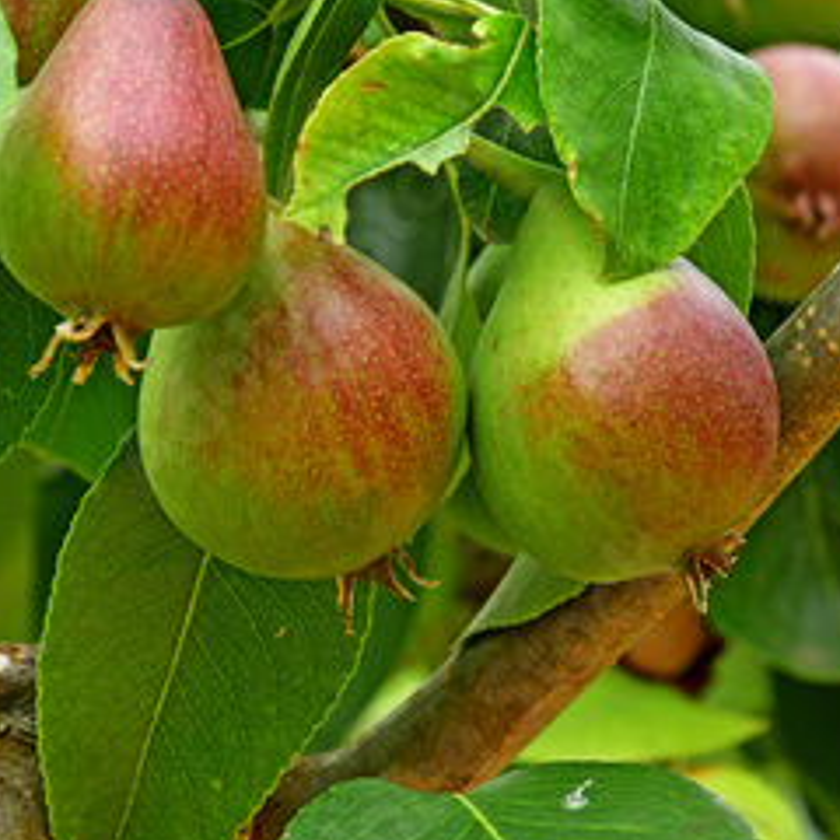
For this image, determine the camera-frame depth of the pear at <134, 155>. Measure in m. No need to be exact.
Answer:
0.48 m, roughly.
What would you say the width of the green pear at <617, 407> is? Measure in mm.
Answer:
I'd put it at 54 mm.
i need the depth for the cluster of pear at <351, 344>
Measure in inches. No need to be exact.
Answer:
21 in, roughly.
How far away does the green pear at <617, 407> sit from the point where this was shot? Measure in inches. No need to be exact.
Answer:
Approximately 21 in.
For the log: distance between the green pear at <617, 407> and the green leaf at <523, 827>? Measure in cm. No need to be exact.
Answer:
About 8 cm.
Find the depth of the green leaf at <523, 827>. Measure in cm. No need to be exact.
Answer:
Around 55 cm.
